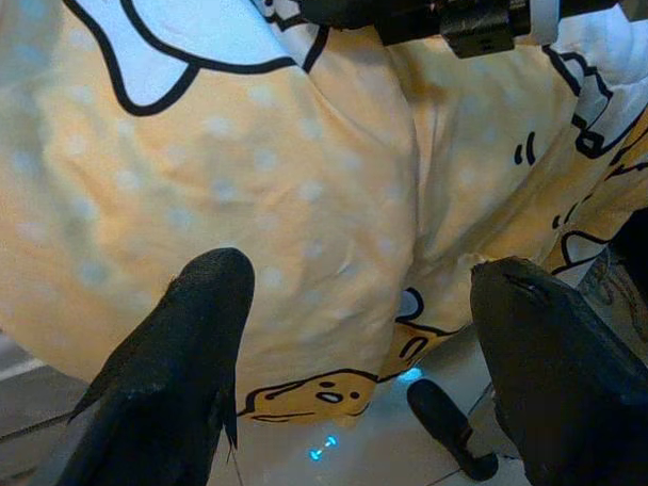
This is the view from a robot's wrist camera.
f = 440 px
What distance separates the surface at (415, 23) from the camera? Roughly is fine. Roughly 22 cm from the viewpoint.
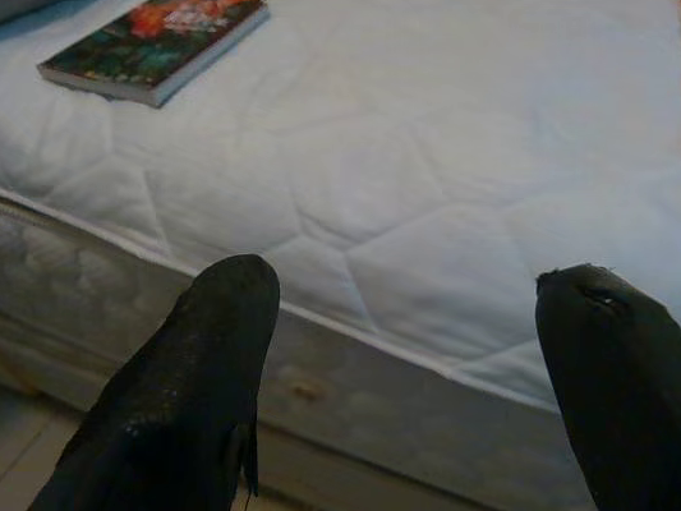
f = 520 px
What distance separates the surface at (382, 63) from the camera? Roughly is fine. Roughly 48 cm from the viewpoint.
